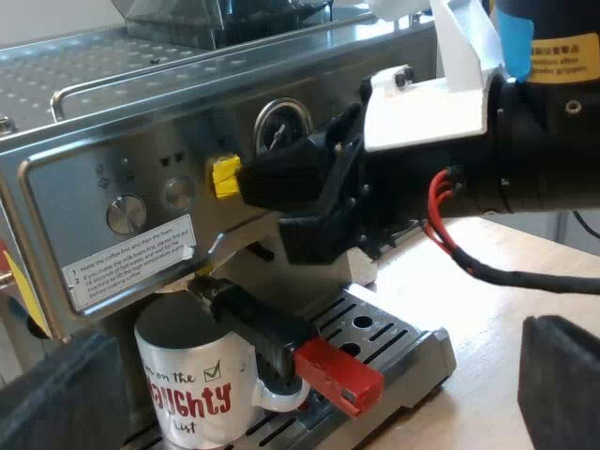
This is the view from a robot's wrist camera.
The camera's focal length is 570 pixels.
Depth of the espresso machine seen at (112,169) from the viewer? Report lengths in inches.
Around 10.4 inches.
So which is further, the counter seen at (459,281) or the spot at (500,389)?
That would be the counter seen at (459,281).
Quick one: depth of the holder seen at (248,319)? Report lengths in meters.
Roughly 0.322 meters from the viewpoint.
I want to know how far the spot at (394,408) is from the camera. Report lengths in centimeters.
47.9 centimeters or so.
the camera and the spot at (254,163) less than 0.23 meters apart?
No
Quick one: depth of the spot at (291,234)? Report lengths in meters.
Depth: 0.229 meters.
